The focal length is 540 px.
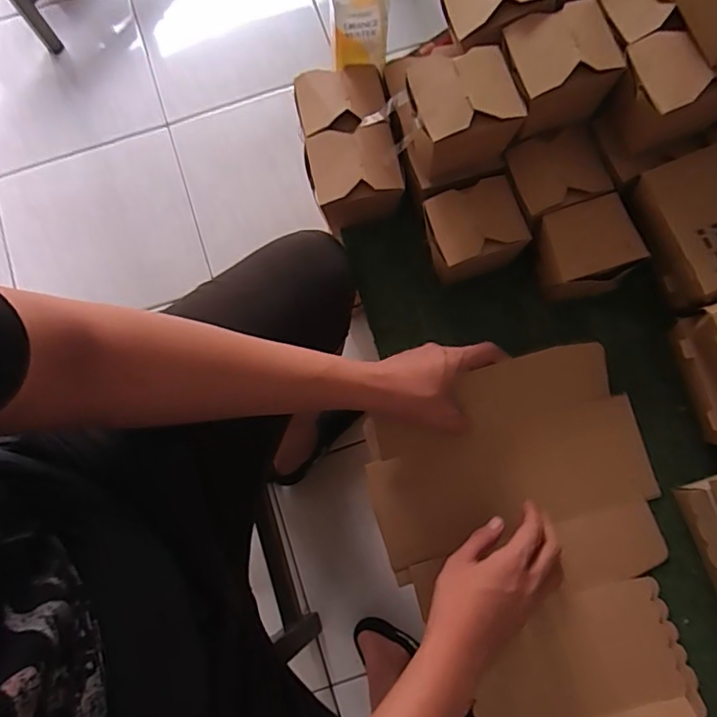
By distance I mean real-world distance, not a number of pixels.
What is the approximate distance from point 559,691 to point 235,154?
117.9 centimetres

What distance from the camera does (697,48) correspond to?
0.504 meters

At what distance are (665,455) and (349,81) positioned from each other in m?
0.561

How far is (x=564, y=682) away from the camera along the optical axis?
53.6 centimetres

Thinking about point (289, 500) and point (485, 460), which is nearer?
point (485, 460)

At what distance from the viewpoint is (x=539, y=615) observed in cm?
55.9

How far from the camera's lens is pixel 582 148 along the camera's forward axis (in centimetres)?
58.2

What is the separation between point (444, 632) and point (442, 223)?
1.352 feet

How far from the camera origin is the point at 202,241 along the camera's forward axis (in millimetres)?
1185

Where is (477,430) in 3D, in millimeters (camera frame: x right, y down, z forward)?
(139, 86, 608)

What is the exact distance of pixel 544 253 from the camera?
1.922 feet

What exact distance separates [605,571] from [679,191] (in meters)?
0.410

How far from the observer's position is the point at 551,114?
562 millimetres

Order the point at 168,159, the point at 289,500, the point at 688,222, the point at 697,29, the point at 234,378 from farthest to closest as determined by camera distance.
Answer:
1. the point at 168,159
2. the point at 289,500
3. the point at 688,222
4. the point at 697,29
5. the point at 234,378

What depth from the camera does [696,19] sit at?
1.619 feet

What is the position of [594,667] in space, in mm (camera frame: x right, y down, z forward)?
(251, 330, 536)

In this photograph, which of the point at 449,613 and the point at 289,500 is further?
the point at 289,500

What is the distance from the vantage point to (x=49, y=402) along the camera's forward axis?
36.3 centimetres

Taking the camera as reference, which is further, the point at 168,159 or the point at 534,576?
the point at 168,159

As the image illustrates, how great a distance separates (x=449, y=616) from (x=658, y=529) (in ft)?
0.968

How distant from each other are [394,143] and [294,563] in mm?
778

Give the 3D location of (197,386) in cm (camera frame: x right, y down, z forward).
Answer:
(-12.4, 2.4, 42.1)

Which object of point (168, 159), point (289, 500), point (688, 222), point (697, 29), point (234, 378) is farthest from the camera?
point (168, 159)
